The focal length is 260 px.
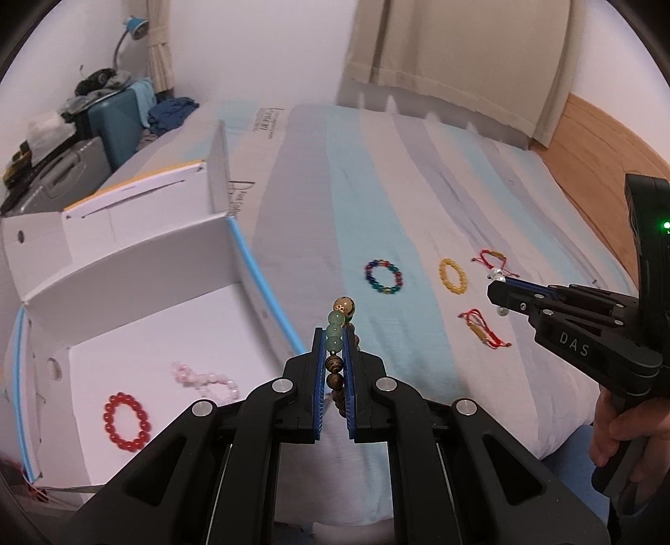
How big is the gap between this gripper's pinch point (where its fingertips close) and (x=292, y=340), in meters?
0.071

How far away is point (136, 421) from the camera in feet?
0.657

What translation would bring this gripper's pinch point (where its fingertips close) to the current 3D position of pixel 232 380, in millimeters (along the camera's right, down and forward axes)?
(-117, 87, 136)

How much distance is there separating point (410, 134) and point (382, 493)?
1.112 m

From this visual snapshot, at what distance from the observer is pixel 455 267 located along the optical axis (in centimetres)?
44.2

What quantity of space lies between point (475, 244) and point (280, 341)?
1.567 feet

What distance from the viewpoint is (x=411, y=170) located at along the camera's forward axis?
0.718 m

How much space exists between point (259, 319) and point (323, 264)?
0.456ft

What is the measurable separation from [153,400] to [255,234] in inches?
12.41

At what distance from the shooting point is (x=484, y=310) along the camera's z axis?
0.384 meters

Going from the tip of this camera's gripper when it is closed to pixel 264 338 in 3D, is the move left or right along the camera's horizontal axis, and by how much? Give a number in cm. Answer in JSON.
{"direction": "left", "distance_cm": 8.6}

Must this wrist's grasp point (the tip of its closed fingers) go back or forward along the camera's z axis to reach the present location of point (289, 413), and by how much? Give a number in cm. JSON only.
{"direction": "back", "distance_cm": 6.2}

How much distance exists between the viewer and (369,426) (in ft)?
0.209

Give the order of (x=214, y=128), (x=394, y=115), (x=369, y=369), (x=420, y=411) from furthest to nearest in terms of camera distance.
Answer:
(x=394, y=115)
(x=214, y=128)
(x=369, y=369)
(x=420, y=411)

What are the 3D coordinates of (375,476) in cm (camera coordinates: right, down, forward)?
(4.7, 22.2, 21.7)

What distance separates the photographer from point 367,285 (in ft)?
1.279

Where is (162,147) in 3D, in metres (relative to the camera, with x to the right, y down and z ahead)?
(-0.613, -0.460, 0.692)

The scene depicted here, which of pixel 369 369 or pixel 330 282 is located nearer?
pixel 369 369

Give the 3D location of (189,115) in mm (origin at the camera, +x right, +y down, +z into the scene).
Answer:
(-626, -693, 831)

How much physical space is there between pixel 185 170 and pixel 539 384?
29.66 inches

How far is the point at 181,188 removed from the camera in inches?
16.58

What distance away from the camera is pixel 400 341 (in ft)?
1.095

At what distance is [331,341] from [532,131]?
1.645m

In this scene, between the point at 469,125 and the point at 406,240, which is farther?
the point at 469,125

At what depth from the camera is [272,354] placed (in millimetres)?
297

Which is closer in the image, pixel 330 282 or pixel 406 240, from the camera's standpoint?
pixel 330 282

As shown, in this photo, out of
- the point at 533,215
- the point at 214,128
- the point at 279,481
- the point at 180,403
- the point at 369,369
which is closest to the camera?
the point at 369,369
